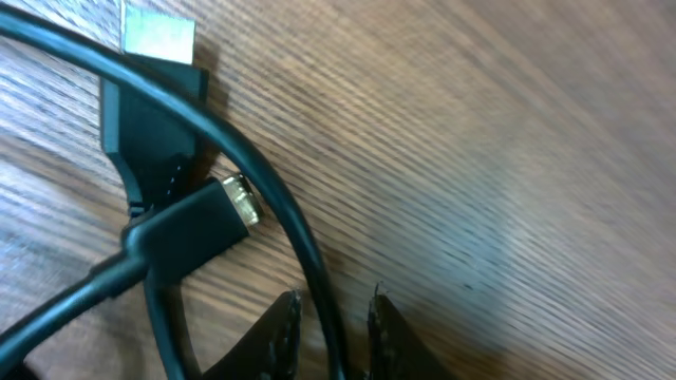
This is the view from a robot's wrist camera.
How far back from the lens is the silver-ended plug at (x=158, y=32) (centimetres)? 7.2 centimetres
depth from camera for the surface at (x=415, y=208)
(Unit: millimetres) 107 millimetres
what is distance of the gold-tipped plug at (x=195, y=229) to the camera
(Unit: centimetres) 8.1 centimetres
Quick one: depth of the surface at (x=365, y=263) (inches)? 4.2 inches
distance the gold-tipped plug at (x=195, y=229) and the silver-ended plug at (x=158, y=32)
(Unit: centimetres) 4.4 centimetres
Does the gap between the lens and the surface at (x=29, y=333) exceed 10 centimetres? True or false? false
